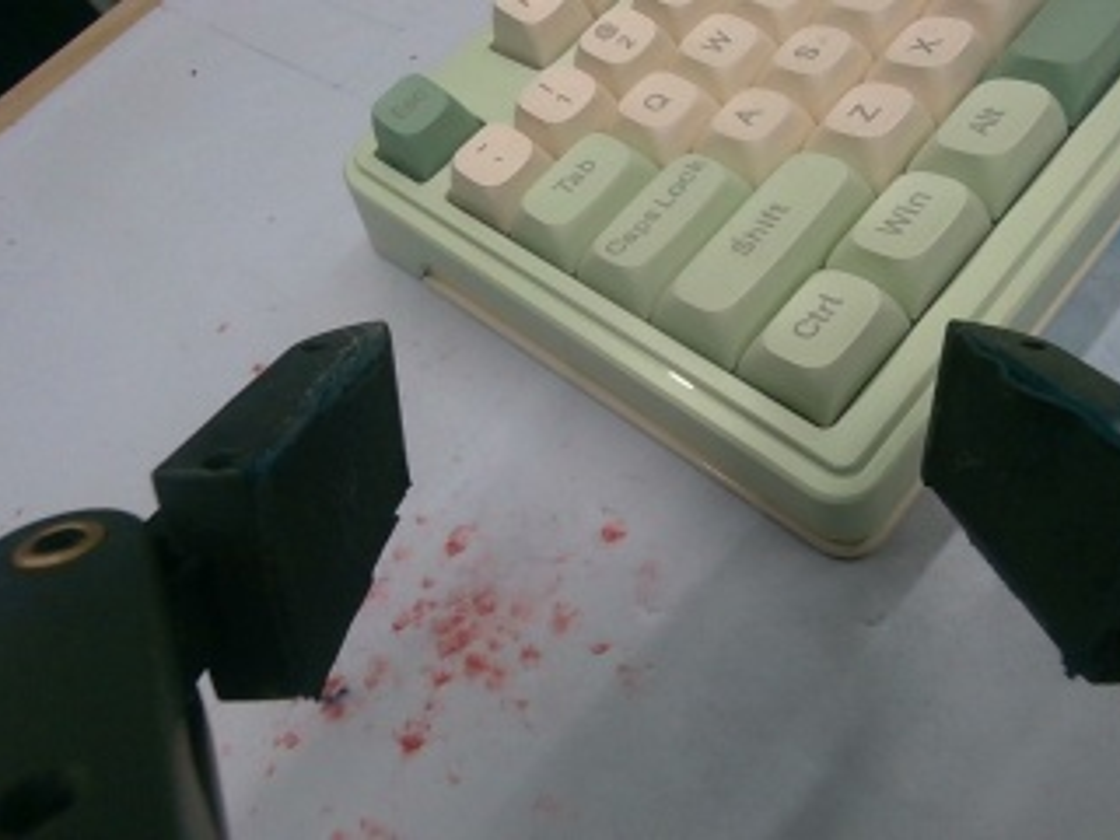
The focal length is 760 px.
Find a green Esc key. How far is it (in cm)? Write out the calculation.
Position in the image: (428, 124)
Edges: (385, 161), (446, 94)
Size in the image = sqrt((446 - 385)^2 + (161 - 94)^2) = 91 px
Real size: about 2.0 cm
Distance from the camera = focal length * real size / size in the image = 760 * 2.0 / 91 = 16.7 cm
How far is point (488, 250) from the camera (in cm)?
15.0
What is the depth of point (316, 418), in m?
0.08
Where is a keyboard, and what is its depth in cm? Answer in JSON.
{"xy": [715, 187], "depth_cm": 13.4}
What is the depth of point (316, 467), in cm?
8.1
